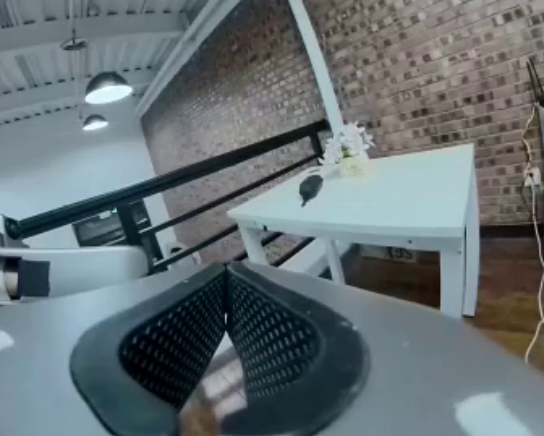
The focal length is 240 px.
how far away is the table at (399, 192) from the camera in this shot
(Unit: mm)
681 millimeters

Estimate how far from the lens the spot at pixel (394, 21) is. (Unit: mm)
1133 millimeters

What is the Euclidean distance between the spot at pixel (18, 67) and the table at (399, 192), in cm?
443.3 centimeters

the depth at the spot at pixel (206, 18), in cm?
208.7 centimeters

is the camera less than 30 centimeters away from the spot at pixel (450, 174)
No

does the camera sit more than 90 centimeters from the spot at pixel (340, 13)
Yes

